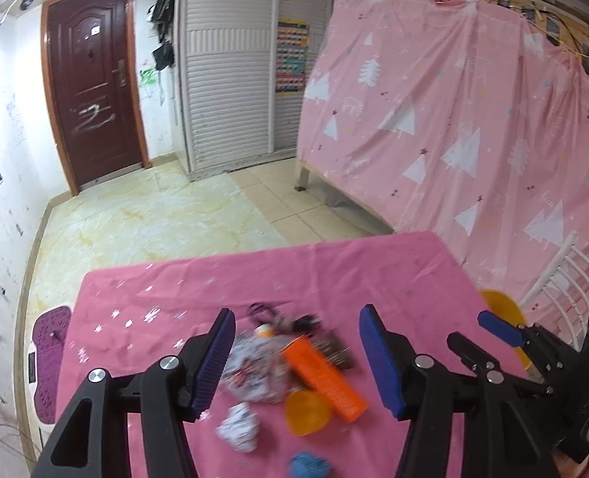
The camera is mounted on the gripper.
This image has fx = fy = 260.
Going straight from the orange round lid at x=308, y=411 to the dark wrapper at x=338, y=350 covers 7.3 centimetres.
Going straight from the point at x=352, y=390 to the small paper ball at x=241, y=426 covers 10.0 centimetres.
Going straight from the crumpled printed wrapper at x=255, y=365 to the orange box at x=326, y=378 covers 6.5 centimetres.
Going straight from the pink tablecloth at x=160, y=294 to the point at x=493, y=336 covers 44.9 centimetres.
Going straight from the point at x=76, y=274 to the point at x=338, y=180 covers 175.5 centimetres.
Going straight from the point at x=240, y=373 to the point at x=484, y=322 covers 24.0 centimetres.
